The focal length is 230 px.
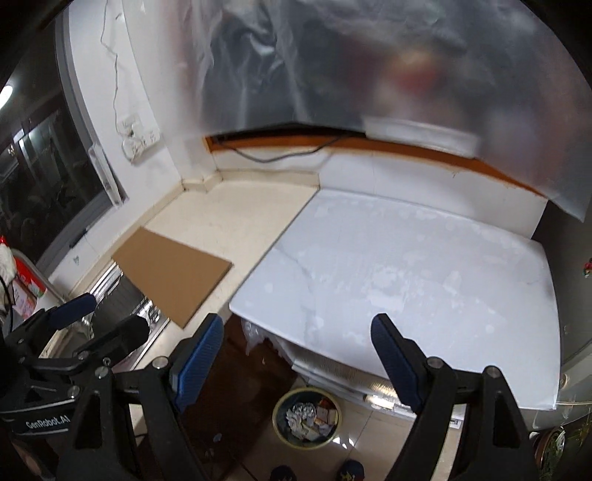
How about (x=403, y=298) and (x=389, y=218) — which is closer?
(x=403, y=298)

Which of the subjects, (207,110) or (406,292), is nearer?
(406,292)

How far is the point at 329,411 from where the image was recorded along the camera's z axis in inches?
24.72

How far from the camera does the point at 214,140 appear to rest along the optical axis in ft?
2.15

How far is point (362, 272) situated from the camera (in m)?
0.38

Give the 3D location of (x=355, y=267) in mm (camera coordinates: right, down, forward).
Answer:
(101, 23, 388)

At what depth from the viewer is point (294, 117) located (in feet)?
1.44

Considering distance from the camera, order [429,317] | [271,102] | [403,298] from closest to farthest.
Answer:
[429,317] < [403,298] < [271,102]

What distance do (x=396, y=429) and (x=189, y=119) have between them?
52.80 inches

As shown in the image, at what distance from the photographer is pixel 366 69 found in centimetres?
28.7

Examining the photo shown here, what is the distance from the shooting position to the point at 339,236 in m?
0.45

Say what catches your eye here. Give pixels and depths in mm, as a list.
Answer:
- bin [306,417]: 719 mm

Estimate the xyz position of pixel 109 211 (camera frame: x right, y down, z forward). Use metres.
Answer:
(-0.672, -0.152, 0.595)

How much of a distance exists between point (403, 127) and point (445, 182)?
15.7 centimetres

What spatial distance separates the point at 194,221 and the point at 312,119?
0.43 metres

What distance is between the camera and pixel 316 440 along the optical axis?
66.8cm

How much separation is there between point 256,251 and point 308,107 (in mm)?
327

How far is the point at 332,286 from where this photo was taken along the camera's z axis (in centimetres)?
37.1
